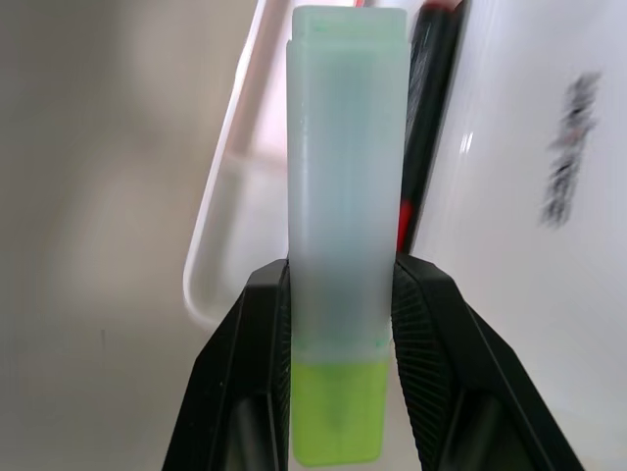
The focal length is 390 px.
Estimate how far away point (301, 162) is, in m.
0.08
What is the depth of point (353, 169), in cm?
8.3
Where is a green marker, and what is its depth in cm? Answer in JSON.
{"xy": [347, 53], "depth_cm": 7.9}
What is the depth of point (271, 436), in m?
0.06
